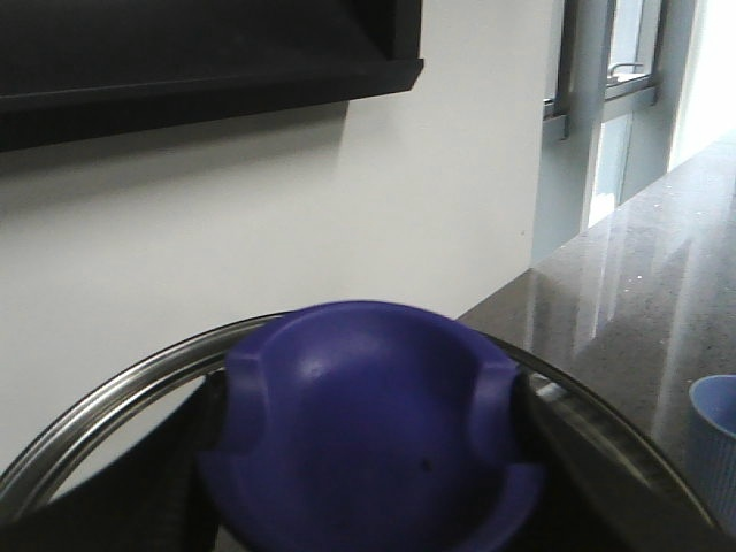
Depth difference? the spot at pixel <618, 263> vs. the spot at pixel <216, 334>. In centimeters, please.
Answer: 62.3 centimetres
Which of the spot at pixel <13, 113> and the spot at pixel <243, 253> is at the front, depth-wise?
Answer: The spot at pixel <13, 113>
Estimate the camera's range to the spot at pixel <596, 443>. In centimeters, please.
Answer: 8.7 centimetres
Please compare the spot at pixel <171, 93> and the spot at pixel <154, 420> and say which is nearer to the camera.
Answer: The spot at pixel <154, 420>
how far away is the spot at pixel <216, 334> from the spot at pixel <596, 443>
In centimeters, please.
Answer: 14.8 centimetres
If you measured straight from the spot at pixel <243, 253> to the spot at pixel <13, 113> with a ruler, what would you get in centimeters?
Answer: 20.5 centimetres
